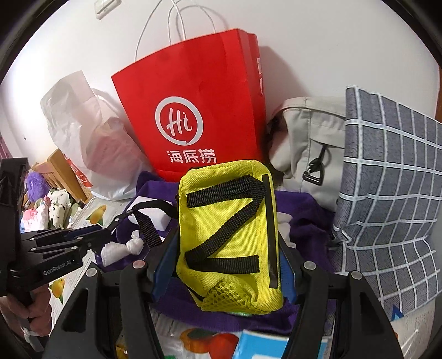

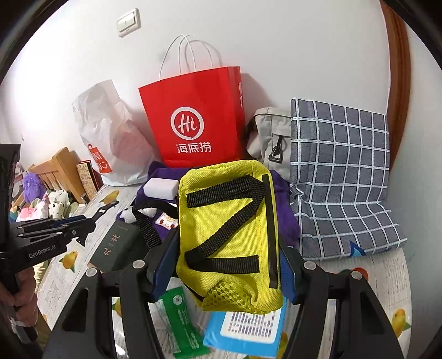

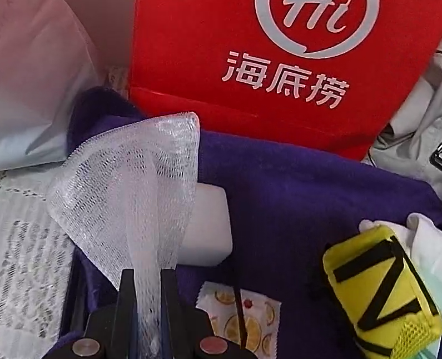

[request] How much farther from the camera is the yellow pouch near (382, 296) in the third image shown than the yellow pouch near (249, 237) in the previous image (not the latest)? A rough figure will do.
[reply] 12 cm
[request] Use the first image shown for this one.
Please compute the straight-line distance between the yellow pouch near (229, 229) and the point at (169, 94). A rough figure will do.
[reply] about 21 cm
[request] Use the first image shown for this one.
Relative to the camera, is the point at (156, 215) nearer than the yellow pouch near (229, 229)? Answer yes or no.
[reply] no
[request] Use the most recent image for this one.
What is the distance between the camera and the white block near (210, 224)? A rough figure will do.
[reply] about 22 cm
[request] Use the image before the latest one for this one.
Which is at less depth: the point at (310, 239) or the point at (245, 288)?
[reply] the point at (245, 288)
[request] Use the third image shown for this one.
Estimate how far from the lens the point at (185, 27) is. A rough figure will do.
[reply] about 21 cm
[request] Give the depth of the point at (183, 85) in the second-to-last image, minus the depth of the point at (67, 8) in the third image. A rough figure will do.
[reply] 12 cm
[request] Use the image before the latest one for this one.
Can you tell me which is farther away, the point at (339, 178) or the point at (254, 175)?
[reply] the point at (339, 178)
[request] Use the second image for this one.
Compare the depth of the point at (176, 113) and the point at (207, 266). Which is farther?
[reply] the point at (176, 113)
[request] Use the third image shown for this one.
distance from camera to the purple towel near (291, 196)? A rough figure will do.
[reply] about 29 cm
